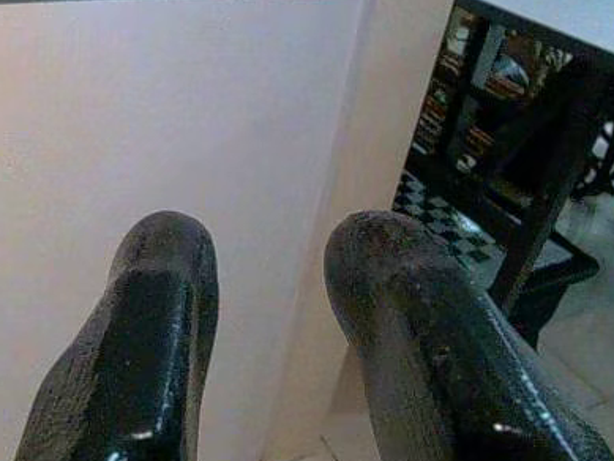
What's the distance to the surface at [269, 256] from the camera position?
0.726 metres
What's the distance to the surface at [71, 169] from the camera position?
0.526 metres
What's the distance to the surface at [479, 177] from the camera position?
0.825 metres
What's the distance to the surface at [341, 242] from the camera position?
0.103 metres
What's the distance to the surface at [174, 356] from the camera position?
0.065 metres
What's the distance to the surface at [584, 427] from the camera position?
0.066 metres
